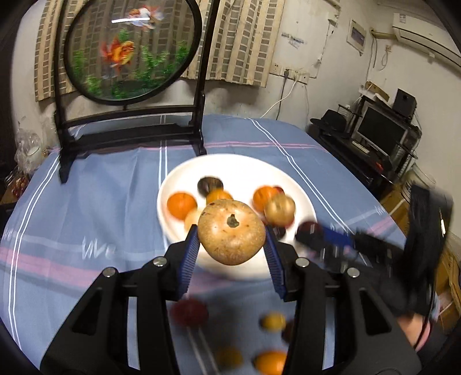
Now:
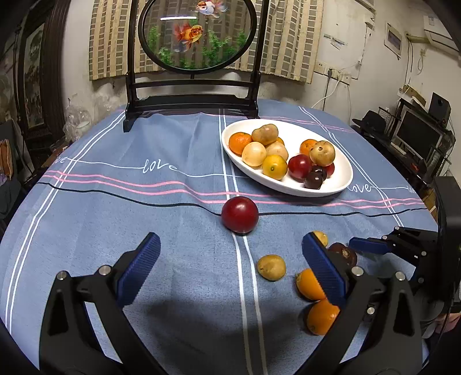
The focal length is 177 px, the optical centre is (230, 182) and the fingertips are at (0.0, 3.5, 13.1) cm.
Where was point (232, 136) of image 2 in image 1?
[169, 199]
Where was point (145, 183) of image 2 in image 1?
[88, 269]
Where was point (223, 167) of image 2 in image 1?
[164, 240]
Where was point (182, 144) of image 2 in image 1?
[118, 208]
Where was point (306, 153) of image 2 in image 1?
[261, 207]
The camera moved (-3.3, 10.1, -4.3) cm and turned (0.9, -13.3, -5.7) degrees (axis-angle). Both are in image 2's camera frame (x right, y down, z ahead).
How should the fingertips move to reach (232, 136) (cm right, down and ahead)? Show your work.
Match in image 1: (169, 199)
Lens distortion: small
Without the rotation = (169, 199) rotated by (-0.9, 13.3, 5.7) degrees = (211, 197)
Shift in y = 197 - 136 = 61 px
Pixels from centre = 197 - 182 = 15 px
Depth = (focal length * move down - pixels from centre * move ahead) / shift = (177 * 10.1 - 15 * (-4.3)) / 61 = (1787.7 - (-64.5)) / 61 = 1852.2 / 61 = 30.4 cm
Right of the camera: about 0.3 cm
Down from the camera: about -8.1 cm
From the fingertips = (right, down, depth) - fingertips = (0.3, -8.1, 30.4) - (0.0, 3.5, 13.1) = (0.3, -11.6, 17.3) cm
Would closing now pinch that exact spot? no
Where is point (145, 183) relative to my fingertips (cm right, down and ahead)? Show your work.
Match in image 1: (88, 269)
Lens distortion: too large to triangulate
Depth by eye: about 23.5 cm
Right of the camera: about -12.2 cm
Down from the camera: about 0.1 cm
From the fingertips = (right, down, depth) - fingertips = (-12.2, 0.1, 23.5) - (0.0, 3.5, 13.1) = (-12.2, -3.4, 10.4) cm
Would closing now pinch that exact spot? no
